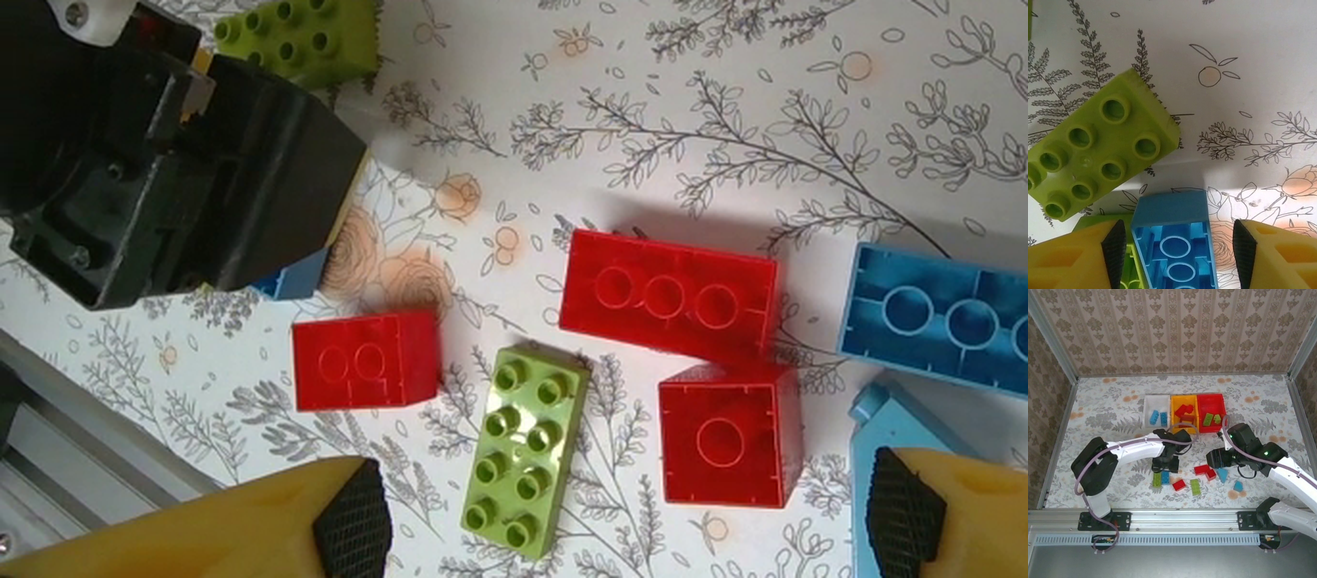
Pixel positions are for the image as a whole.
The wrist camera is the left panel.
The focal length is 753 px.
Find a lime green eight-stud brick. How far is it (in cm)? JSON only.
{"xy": [523, 442], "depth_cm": 24.8}
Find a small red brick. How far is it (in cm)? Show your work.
Location: (366, 360)
Endpoints: (294, 365), (440, 355)
Span in pixels = sqrt((440 - 294)^2 + (365 - 355)^2) = 146 px
True span: about 5.2 cm
Distance from the camera = focal length * true span / span in pixels = 753 * 5.2 / 146 = 26.8 cm
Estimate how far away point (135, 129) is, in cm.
17.0
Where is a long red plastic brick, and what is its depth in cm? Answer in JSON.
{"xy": [670, 292], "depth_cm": 22.4}
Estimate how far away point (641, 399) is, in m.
0.246
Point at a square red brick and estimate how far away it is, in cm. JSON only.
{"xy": [729, 437], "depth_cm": 19.5}
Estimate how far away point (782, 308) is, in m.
0.232
